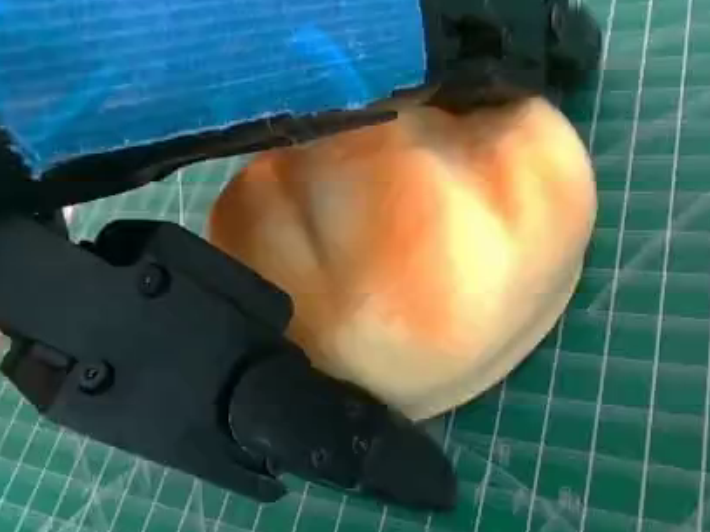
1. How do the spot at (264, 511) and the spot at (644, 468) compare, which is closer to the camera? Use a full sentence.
Between the spot at (264, 511) and the spot at (644, 468), the one more in the foreground is the spot at (644, 468).
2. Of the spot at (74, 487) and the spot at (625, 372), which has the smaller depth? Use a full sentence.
Weighing the spot at (74, 487) against the spot at (625, 372) for camera distance, the nearer is the spot at (625, 372).
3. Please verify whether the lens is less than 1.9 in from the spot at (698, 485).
nope
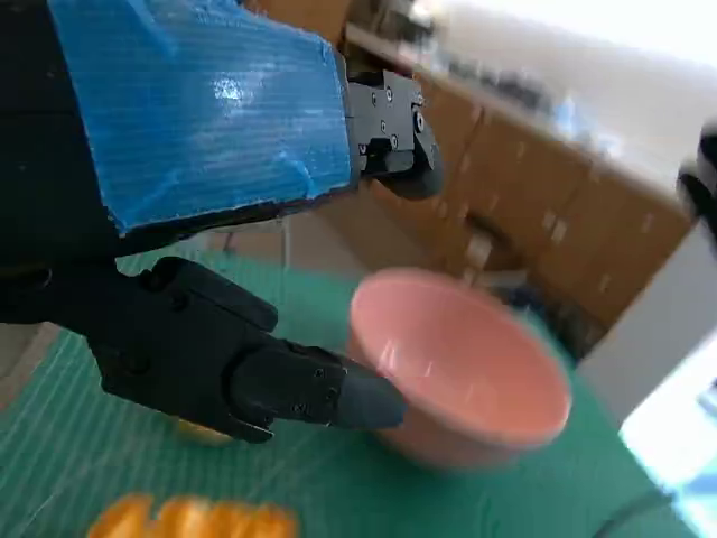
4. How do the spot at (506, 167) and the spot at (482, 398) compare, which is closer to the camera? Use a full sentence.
Between the spot at (506, 167) and the spot at (482, 398), the one more in the foreground is the spot at (482, 398).
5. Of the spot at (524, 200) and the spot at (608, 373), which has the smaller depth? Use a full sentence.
Weighing the spot at (524, 200) against the spot at (608, 373) for camera distance, the nearer is the spot at (608, 373).
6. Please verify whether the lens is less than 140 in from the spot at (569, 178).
yep
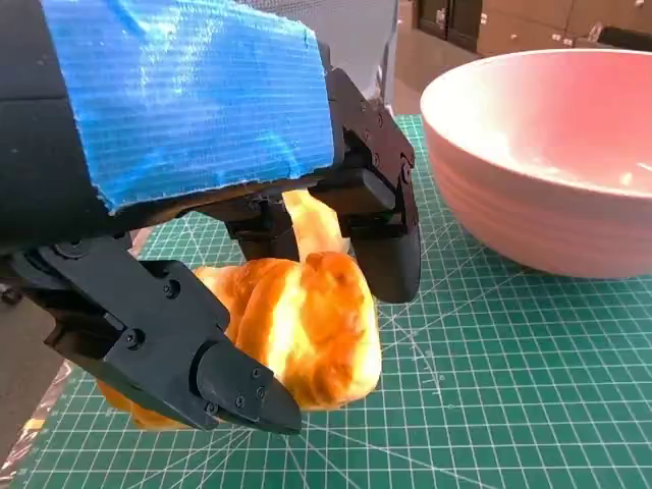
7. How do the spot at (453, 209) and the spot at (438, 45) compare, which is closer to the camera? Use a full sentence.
Between the spot at (453, 209) and the spot at (438, 45), the one more in the foreground is the spot at (453, 209).
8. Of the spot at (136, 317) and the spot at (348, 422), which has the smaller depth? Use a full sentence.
Weighing the spot at (136, 317) against the spot at (348, 422) for camera distance, the nearer is the spot at (136, 317).
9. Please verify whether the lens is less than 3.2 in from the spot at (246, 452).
nope
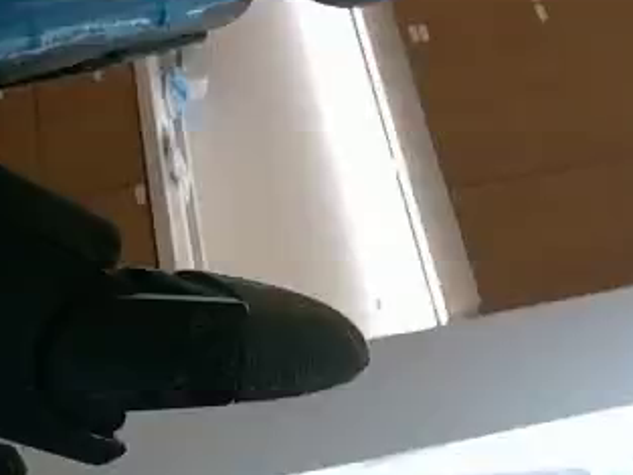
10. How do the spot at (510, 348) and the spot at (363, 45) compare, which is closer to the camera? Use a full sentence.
Between the spot at (510, 348) and the spot at (363, 45), the one more in the foreground is the spot at (510, 348).
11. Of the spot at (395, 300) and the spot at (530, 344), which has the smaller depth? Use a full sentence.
Weighing the spot at (395, 300) against the spot at (530, 344) for camera distance, the nearer is the spot at (530, 344).
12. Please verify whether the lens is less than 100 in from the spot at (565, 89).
yep
